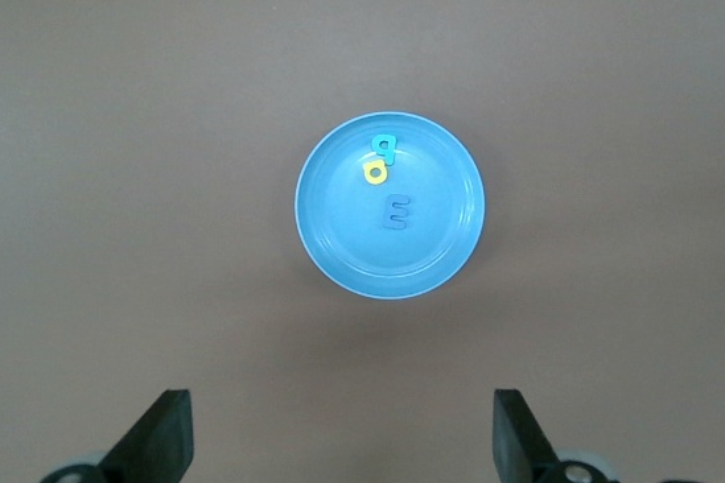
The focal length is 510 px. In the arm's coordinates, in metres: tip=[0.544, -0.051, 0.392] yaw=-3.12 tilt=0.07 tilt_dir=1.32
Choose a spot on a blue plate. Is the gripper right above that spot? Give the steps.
Blue plate: at (388, 228)
Spot straight below the gripper: (373, 208)
Offset right in the picture ≈ 0.015 m
Offset up in the picture ≈ -0.023 m
Picture right, in the arm's axes = (cos(yaw), sin(yaw)) = (cos(-3.12), sin(-3.12)) = (-1.000, -0.022)
Picture up, in the arm's axes = (-sin(yaw), cos(yaw)) = (0.022, -1.000)
Move = offset right × picture right + offset up × picture up = 0.015 × (-1.000, -0.022) + (-0.023) × (0.022, -1.000) = (-0.016, 0.023) m
Goal = tip + move = (0.544, -0.051) + (-0.016, 0.023) = (0.528, -0.028) m
Distance to move = √((-0.016)² + 0.023²) = 0.028 m
Lined up (within 0.02 m)? 0.028 ≥ 0.02, so no
